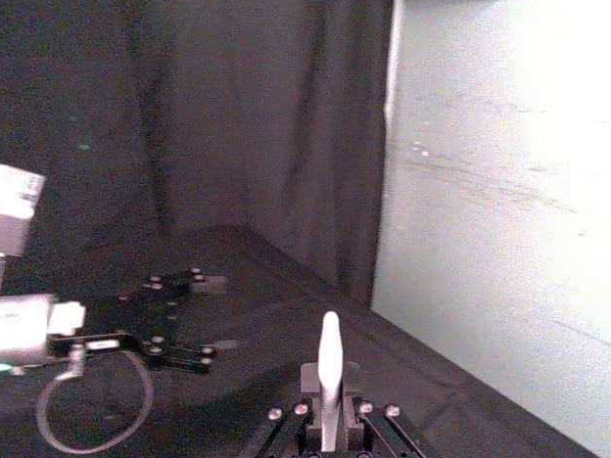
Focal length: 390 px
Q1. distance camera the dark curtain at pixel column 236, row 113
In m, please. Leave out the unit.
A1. 0.730

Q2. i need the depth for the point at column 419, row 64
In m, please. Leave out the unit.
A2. 0.732

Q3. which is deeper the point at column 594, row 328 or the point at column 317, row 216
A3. point at column 317, row 216

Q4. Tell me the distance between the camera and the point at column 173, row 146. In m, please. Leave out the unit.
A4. 0.704

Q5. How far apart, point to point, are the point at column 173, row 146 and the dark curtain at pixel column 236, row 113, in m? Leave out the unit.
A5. 0.133

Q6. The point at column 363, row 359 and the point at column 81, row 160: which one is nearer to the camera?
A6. point at column 363, row 359

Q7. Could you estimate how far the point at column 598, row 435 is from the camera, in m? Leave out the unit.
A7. 0.632

